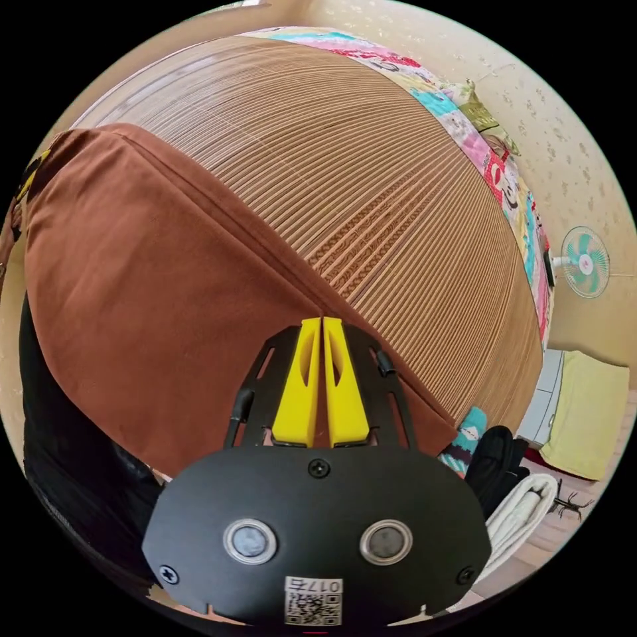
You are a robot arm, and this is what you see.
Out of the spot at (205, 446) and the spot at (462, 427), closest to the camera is the spot at (205, 446).
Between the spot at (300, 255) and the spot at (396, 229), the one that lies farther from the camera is the spot at (396, 229).
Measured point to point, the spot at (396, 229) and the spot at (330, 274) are 11.5 cm apart.
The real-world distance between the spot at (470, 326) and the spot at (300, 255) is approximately 31.6 cm.
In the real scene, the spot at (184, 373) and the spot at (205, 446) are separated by 9.0 cm, point to point.
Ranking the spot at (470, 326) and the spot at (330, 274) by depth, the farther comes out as the spot at (470, 326).
